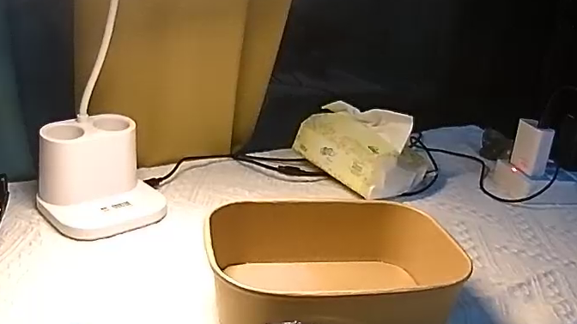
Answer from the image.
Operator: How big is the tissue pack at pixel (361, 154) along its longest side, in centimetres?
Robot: About 13.1 centimetres.
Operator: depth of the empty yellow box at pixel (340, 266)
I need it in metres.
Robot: About 0.398 metres.
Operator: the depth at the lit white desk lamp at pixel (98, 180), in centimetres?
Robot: About 44.2 centimetres.
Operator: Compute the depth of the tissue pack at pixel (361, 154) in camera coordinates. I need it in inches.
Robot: About 20.0 inches.
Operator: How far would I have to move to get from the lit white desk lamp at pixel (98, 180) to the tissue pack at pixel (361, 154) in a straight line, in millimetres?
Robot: About 248 millimetres.
